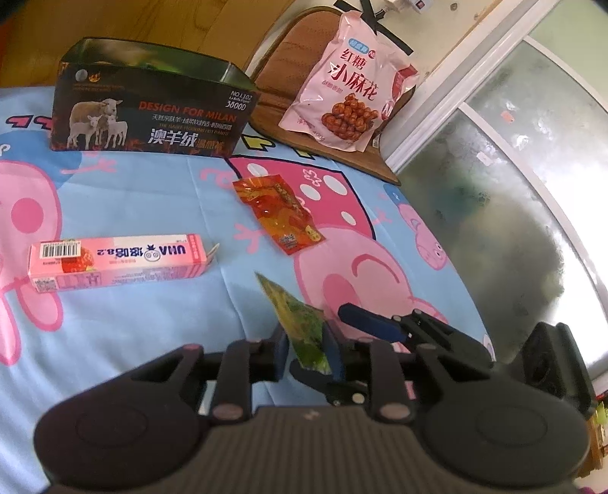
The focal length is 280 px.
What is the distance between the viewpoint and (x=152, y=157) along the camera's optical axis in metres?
0.223

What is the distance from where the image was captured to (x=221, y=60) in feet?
0.918

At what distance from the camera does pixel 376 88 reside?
39.8 centimetres

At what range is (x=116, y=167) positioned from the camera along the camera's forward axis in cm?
18.9

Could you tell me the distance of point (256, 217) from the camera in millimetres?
245

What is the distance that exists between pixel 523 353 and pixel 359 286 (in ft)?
0.554

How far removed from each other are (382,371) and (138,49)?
0.374m

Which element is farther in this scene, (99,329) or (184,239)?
(184,239)

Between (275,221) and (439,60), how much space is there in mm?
614

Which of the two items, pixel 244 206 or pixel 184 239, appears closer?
pixel 184 239

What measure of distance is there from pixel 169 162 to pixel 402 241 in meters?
0.324

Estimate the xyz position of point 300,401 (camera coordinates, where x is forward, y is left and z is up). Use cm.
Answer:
(17.0, 0.7, -9.1)

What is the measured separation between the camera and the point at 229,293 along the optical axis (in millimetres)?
190

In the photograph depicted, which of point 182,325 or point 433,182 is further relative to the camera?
point 433,182

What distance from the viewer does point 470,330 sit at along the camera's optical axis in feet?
1.250

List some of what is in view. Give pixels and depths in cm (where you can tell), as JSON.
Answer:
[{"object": "black box", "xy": [152, 110], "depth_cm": 19.1}, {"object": "frosted sliding glass door", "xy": [505, 160]}, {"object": "bed", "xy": [133, 198], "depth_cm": 18.5}, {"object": "red packet", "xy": [279, 213], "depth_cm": 25.7}]

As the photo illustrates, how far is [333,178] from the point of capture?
399 mm

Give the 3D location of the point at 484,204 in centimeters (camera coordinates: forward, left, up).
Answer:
(52.0, -37.4, 12.4)
